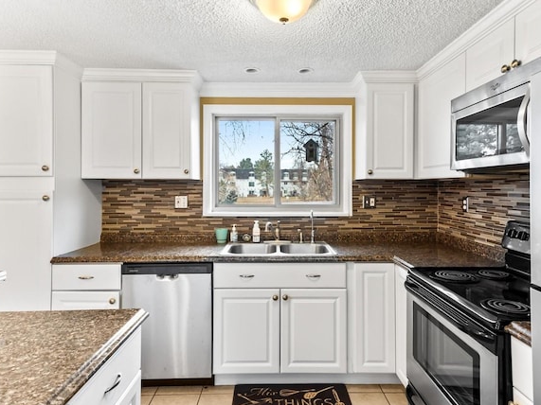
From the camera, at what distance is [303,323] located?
2.31 meters

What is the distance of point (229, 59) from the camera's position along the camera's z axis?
92.5 inches

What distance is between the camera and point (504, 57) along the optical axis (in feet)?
5.39

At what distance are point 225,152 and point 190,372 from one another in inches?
68.6

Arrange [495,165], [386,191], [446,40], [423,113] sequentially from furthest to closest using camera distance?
[386,191] > [423,113] > [446,40] > [495,165]

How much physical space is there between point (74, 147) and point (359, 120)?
2.16 meters

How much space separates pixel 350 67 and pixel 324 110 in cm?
50

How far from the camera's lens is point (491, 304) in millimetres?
1308

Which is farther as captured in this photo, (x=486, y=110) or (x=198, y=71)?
(x=198, y=71)

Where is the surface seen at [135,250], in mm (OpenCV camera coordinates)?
(-975, 344, 2533)

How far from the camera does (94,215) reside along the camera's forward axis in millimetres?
2834

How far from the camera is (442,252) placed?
95.4 inches

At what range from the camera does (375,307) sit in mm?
2310

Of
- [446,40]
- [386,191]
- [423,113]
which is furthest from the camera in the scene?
[386,191]

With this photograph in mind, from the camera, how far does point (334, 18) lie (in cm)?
179

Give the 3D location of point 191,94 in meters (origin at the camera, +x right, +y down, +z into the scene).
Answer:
(-0.59, -0.82, 2.63)

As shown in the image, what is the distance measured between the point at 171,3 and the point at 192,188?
5.09 ft

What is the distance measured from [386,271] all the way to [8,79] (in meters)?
2.79

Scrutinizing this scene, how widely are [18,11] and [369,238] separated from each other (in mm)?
2731

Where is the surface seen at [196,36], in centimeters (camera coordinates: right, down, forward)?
(-43, -97, 201)

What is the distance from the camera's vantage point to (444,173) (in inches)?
86.7

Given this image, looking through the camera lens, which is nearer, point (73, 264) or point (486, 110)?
point (486, 110)

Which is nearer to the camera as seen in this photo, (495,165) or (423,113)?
(495,165)
